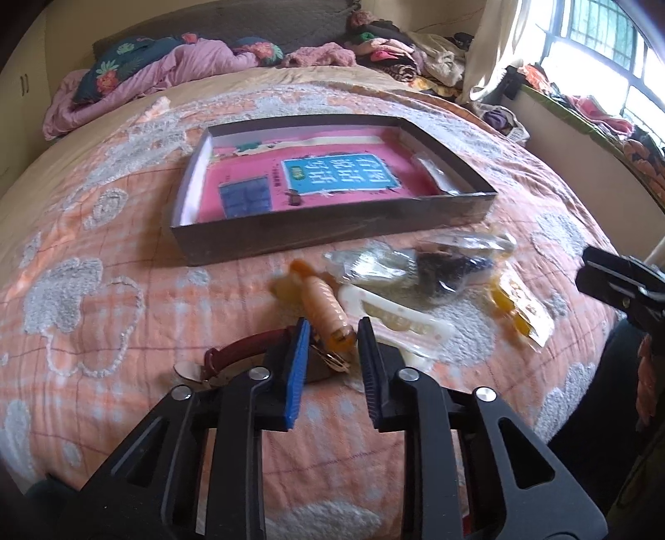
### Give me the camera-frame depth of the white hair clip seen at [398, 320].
0.149 metres

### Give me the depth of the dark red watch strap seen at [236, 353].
0.117 metres

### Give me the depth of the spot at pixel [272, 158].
0.296 metres

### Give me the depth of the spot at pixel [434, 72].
1.249 metres

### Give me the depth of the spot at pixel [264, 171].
0.267 metres

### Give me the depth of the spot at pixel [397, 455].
0.115 metres

